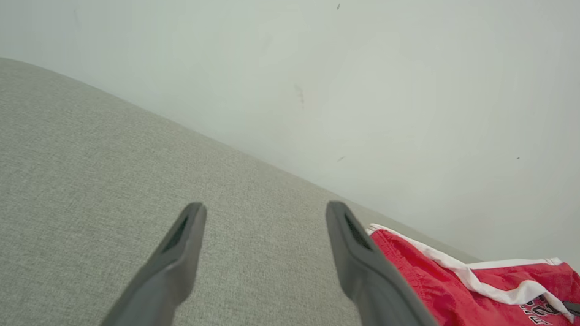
Has point (433, 40) got more than 30 cm of space between it and the camera? -> Yes.
Has point (415, 39) got more than 30 cm of space between it and the camera? -> Yes.
Has point (271, 212) got more than 63 cm of space between it and the camera? -> No.
Has point (319, 81) got more than 80 cm of space between it and the camera? -> No.
Has point (3, 153) got more than 37 cm of space between it and the camera? -> No.
Has point (204, 19) got more than 32 cm of space between it and the camera? -> Yes.
